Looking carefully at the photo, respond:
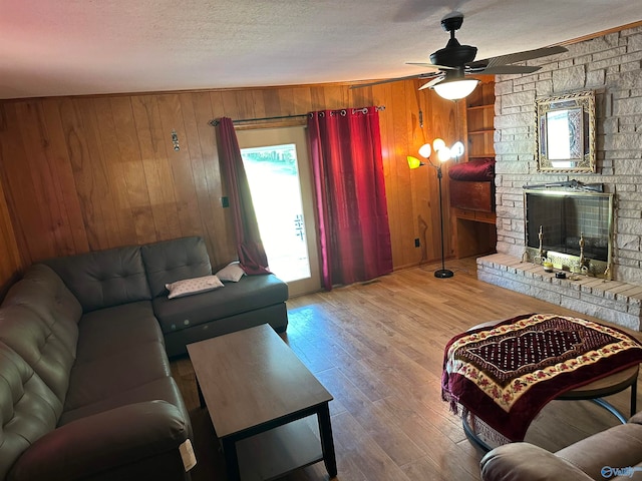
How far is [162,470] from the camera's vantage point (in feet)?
5.80

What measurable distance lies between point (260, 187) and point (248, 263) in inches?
33.5

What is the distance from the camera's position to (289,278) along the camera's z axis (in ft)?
16.8

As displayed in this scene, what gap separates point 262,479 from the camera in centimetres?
219

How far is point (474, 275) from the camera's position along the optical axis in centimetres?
521

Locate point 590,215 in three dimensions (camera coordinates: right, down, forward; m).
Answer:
(2.41, -0.22, 3.99)

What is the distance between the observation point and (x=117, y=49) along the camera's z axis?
233 cm

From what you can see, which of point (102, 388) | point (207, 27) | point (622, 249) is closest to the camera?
point (207, 27)

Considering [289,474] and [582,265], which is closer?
[289,474]

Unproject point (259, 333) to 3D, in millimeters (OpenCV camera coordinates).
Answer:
(-430, 646, 3107)

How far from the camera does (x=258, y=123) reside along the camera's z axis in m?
4.67

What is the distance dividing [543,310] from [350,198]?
2294mm

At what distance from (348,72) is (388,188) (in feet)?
5.78

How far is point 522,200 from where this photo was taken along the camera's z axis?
15.3 ft

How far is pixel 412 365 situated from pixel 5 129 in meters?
3.90

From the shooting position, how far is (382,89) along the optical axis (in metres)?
5.21

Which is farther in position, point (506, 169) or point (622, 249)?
point (506, 169)

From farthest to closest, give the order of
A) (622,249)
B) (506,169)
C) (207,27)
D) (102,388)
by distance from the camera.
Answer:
(506,169), (622,249), (102,388), (207,27)

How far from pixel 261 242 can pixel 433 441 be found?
2751 millimetres

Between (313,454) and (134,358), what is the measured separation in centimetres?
131

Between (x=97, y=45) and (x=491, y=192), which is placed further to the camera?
(x=491, y=192)

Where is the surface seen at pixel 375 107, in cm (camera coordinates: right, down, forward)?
(63, -153, 513)

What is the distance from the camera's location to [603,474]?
147cm
